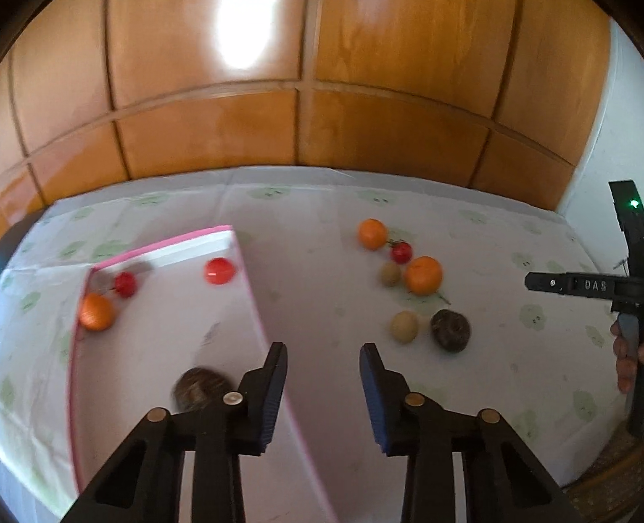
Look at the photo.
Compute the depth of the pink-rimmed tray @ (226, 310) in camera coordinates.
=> 0.220 m
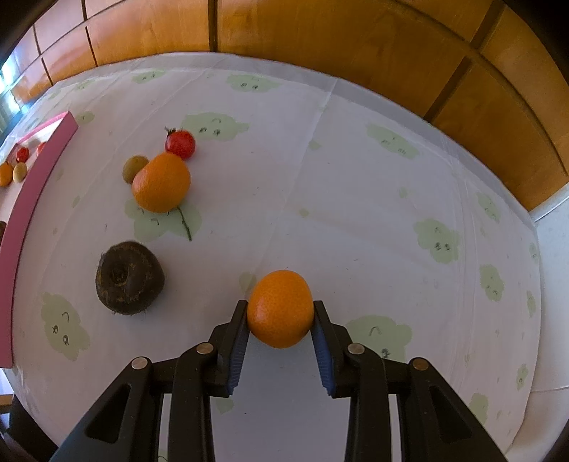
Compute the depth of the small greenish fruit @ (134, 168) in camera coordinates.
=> 0.133 m
